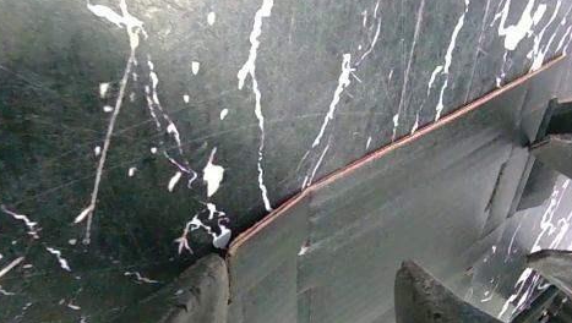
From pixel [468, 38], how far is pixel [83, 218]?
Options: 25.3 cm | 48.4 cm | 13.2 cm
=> 13.2 cm
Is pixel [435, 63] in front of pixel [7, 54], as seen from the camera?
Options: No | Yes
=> No
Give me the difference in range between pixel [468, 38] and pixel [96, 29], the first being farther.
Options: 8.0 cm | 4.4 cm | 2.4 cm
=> 8.0 cm
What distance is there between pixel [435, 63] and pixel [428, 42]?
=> 1.1 cm
